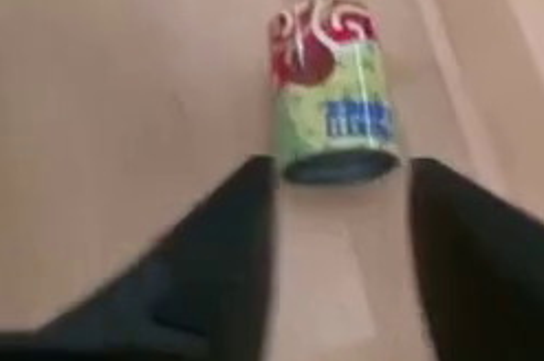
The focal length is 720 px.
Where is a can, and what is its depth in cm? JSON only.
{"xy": [335, 126], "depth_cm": 34.9}
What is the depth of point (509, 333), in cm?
7.2
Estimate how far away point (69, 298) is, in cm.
36.7
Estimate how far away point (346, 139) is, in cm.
34.6
